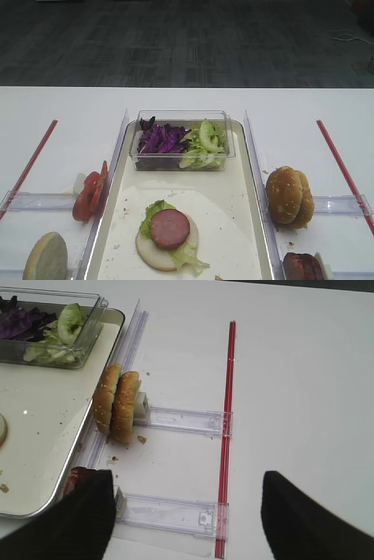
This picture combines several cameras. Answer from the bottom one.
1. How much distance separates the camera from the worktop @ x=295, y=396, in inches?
Roughly 17.2in
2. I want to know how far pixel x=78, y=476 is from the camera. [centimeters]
Roughly 29.9cm
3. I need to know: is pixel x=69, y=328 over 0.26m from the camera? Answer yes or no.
Yes
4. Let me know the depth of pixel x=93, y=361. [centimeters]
Roughly 47.0cm
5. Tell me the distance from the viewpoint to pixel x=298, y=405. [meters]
Roughly 0.426m
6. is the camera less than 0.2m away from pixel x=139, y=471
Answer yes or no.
No
